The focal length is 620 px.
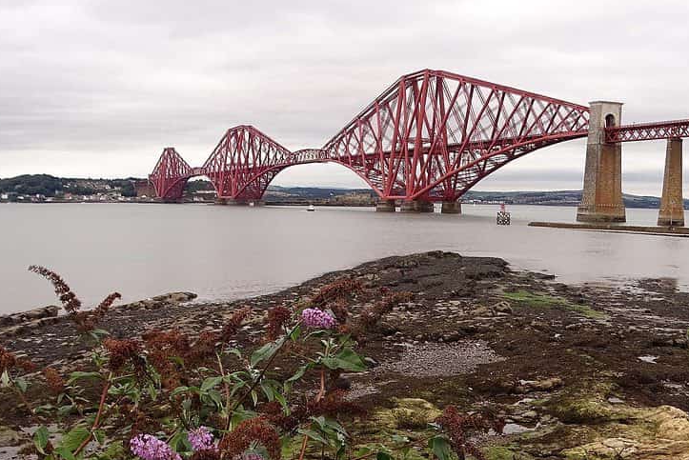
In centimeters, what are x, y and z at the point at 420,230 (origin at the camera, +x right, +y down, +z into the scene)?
(709, 12, 5721)

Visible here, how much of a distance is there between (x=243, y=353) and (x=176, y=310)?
7909mm

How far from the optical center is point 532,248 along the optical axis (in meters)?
39.5

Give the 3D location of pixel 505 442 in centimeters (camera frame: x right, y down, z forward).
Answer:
(137, 180, 517)

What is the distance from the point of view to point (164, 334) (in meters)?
2.79

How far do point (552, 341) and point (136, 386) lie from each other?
319 inches

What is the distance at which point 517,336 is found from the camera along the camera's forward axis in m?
9.98

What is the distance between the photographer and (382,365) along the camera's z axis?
28.3 feet

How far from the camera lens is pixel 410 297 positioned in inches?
117

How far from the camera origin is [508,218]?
2983 inches

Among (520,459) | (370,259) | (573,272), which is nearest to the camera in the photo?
(520,459)

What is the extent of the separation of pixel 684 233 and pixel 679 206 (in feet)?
19.3

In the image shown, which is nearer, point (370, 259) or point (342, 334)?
point (342, 334)

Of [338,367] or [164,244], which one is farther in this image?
[164,244]

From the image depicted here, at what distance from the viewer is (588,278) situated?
22194 millimetres

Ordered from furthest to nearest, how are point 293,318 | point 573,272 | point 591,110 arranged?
1. point 591,110
2. point 573,272
3. point 293,318

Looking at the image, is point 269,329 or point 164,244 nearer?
point 269,329

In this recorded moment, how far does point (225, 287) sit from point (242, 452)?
2180cm

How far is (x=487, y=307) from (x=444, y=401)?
6.74 metres

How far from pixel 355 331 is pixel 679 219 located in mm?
61606

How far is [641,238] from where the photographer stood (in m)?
48.1

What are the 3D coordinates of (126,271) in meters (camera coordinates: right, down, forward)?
(-10.23, 2.00, 29.90)

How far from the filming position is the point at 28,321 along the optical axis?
15383 millimetres
